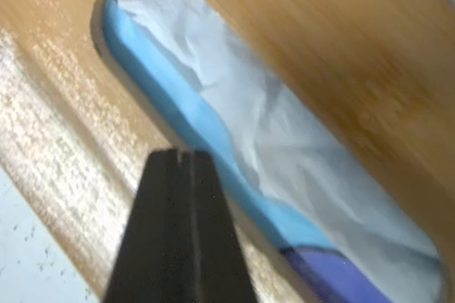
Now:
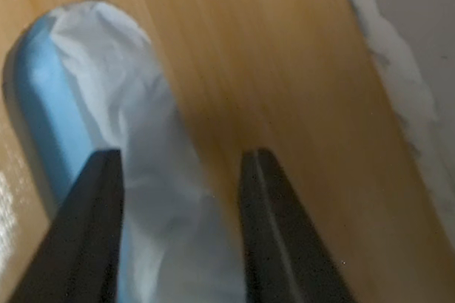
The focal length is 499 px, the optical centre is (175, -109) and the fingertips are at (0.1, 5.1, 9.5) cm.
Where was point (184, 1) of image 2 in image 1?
out of view
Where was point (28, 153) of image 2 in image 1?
[128, 86]
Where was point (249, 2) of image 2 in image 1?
out of view
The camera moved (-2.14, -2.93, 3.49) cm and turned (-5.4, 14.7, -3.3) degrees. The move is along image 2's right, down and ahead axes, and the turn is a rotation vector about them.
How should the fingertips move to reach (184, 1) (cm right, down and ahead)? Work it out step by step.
Same point in image 1: out of view, so can't triangulate
Depth ≈ 9.3 cm
Right of the camera = (x − centre x) × depth ÷ focal length = (184 − 175) × 9.3 ÷ 499 = 0.2 cm
Down from the camera = (y − centre y) × depth ÷ focal length = (1 − (-109)) × 9.3 ÷ 499 = 2.1 cm
Offset = (right, down, depth) − fingertips = (0.2, 2.1, 9.3) − (0.1, 5.1, 9.5) = (0.1, -3.0, -0.2) cm
Would the fingertips close on that exact spot? no
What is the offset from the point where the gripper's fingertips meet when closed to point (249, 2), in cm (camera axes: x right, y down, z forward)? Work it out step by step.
Same point in image 1: out of view, so can't triangulate
Depth ≈ 9.3 cm
Right of the camera ≈ 1.4 cm
Down from the camera ≈ 1.9 cm
Offset = (right, down, depth) − fingertips = (1.4, 1.9, 9.3) − (0.1, 5.1, 9.5) = (1.3, -3.2, -0.2) cm
Would the fingertips close on that exact spot? no
